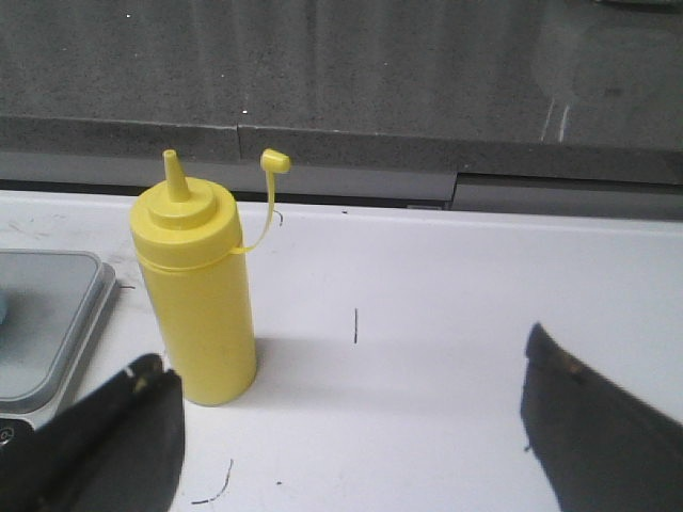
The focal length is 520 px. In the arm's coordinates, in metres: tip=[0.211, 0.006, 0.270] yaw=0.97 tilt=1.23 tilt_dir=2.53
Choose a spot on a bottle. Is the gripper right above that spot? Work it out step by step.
Bottle: at (197, 283)
Where the gripper would land: below the image
Error right in the image ≈ -0.085 m
Error up in the image ≈ 0.150 m
Image right, in the arm's axes = (cos(yaw), sin(yaw)) = (cos(0.97), sin(0.97)) = (0.565, 0.825)
Image up, in the arm's axes = (-sin(yaw), cos(yaw)) = (-0.825, 0.565)
Move = error right × image right + error up × image up = -0.085 × (0.565, 0.825) + 0.150 × (-0.825, 0.565) = (-0.172, 0.015) m
New position = tip + move = (0.211, 0.006) + (-0.172, 0.015) = (0.039, 0.021) m
Length of the move = √((-0.172)² + 0.015²) = 0.173 m
Lined up (within 0.02 m)? 0.173 ≥ 0.02, so no
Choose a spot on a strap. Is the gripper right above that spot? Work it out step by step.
Strap: at (274, 161)
Where the gripper would land: below the image
Error right in the image ≈ -0.032 m
Error up in the image ≈ 0.146 m
Image right, in the arm's axes = (cos(yaw), sin(yaw)) = (cos(0.97), sin(0.97)) = (0.565, 0.825)
Image up, in the arm's axes = (-sin(yaw), cos(yaw)) = (-0.825, 0.565)
Move = error right × image right + error up × image up = -0.032 × (0.565, 0.825) + 0.146 × (-0.825, 0.565) = (-0.139, 0.056) m
New position = tip + move = (0.211, 0.006) + (-0.139, 0.056) = (0.072, 0.062) m
Length of the move = √((-0.139)² + 0.056²) = 0.150 m
Lined up (within 0.02 m)? 0.150 ≥ 0.02, so no
